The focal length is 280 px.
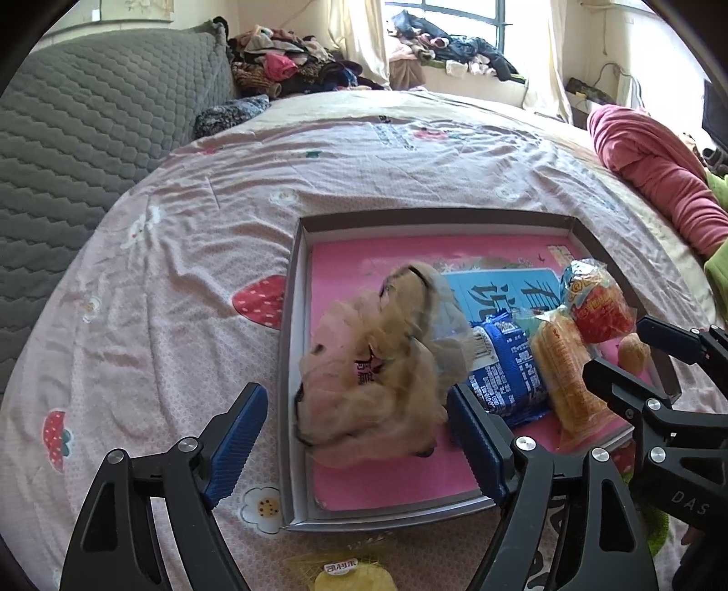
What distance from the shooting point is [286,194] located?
302 millimetres

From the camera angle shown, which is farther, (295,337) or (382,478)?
(295,337)

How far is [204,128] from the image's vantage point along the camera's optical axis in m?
0.700

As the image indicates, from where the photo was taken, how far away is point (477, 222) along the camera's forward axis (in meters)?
0.246

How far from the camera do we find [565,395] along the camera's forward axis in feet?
0.435

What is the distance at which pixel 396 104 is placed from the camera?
772 millimetres

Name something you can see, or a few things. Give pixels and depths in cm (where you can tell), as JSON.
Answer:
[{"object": "yellow packet", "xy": [346, 575]}, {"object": "crumpled beige cloth", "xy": [387, 364], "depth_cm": 13.1}]

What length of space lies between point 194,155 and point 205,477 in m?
0.628

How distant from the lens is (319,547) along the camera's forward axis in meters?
0.109

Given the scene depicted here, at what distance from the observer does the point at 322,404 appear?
5.29 inches

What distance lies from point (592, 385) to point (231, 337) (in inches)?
9.11

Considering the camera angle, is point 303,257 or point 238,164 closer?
point 303,257

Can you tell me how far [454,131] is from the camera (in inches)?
19.45

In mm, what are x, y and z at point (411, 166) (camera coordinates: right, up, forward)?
(70, 196, 340)

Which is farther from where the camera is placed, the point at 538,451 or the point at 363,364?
the point at 363,364

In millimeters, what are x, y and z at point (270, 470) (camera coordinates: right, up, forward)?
(-51, -92, 138)

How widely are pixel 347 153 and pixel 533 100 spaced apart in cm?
278.8

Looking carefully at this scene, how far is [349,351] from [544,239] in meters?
0.253
